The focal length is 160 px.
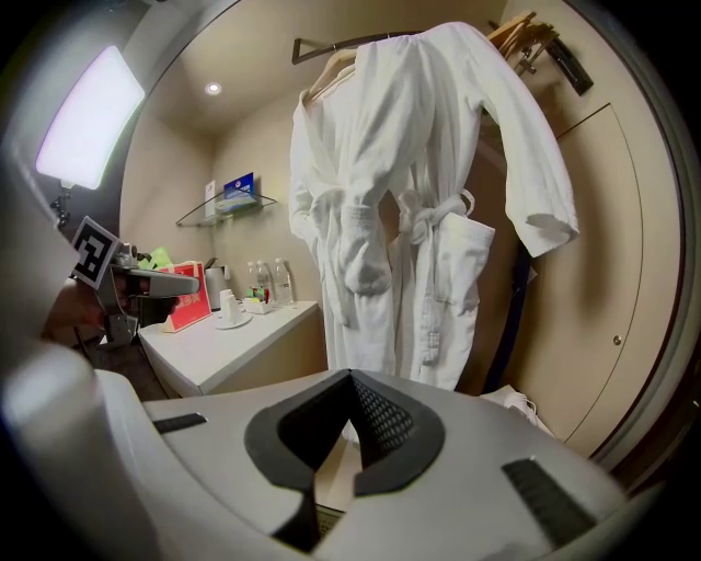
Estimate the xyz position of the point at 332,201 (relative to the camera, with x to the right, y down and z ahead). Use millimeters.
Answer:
(-37, -157, 296)

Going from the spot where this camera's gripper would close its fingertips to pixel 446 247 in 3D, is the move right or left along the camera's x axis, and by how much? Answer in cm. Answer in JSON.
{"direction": "right", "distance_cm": 16.5}

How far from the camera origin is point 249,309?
0.622 meters

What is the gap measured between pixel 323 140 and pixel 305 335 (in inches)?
25.95

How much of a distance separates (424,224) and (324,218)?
7.36 inches

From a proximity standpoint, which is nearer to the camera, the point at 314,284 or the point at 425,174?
the point at 425,174

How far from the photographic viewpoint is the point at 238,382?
32.3 cm

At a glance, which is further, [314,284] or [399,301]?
[314,284]

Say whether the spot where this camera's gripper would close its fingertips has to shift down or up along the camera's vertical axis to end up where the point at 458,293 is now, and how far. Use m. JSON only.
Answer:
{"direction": "up", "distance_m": 0.036}

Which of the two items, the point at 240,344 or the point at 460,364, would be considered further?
the point at 240,344

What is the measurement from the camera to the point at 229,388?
29.6cm

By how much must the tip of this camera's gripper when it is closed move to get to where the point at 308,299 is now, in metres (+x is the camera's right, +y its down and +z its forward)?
(-0.192, 0.023, 0.638)

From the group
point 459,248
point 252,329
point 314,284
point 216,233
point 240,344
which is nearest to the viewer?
point 459,248

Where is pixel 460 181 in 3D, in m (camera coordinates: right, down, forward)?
(0.189, -0.177, 0.230)

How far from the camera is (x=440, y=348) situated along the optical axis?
0.286 metres

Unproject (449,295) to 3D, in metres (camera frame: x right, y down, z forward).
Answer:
(0.170, 0.021, 0.263)

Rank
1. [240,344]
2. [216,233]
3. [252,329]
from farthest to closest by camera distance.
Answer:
1. [216,233]
2. [252,329]
3. [240,344]

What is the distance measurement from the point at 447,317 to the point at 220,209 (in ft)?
3.282

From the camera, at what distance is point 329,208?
0.998 ft

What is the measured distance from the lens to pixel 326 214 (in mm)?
308

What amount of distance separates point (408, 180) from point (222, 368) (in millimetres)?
564

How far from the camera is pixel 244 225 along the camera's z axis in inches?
30.81

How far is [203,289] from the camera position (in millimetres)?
600

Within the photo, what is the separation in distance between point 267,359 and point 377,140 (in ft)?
1.908

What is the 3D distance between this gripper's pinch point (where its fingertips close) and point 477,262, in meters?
0.247

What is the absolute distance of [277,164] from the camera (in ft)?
2.197

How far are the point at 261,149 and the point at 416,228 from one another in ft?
3.121
